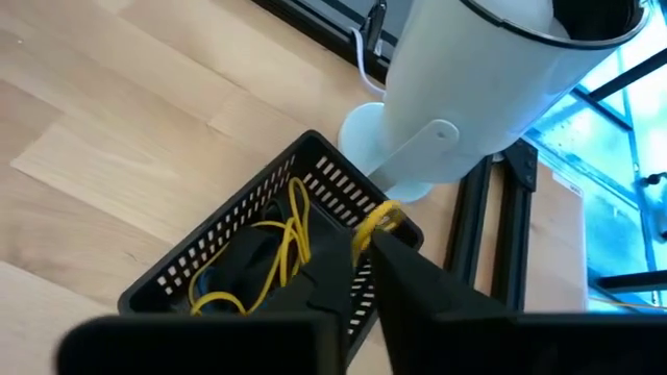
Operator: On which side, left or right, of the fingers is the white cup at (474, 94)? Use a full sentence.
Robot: To line up with the white cup at (474, 94), the gripper must shift right.
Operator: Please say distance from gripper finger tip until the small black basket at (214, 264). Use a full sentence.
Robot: The separation between the fingertips and the small black basket at (214, 264) measures 139 mm.
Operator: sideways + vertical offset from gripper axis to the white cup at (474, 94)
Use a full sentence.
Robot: The sideways and vertical offset from the gripper's axis to the white cup at (474, 94) is 64 mm to the right and 39 mm up.
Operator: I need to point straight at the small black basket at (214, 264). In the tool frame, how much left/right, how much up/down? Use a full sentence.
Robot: In gripper coordinates, pointing the fingers straight at the small black basket at (214, 264) calls for a shift of 86 mm to the left and 66 mm down.
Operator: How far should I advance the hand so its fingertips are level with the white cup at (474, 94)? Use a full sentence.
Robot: The forward distance from the fingertips along the approach axis to the white cup at (474, 94) is 87 mm.
